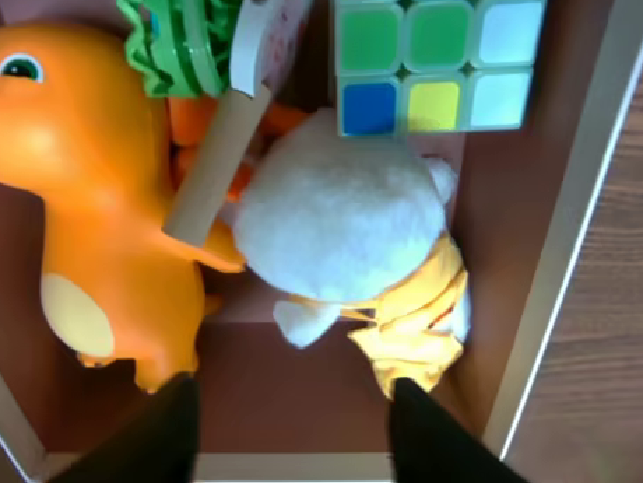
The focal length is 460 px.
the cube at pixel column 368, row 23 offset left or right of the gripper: Right by 0.8 inches
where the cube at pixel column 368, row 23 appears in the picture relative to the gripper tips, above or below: Above
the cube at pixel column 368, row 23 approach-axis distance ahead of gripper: 2.7 inches
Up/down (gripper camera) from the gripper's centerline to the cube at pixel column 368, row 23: Up
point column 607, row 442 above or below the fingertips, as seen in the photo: Below
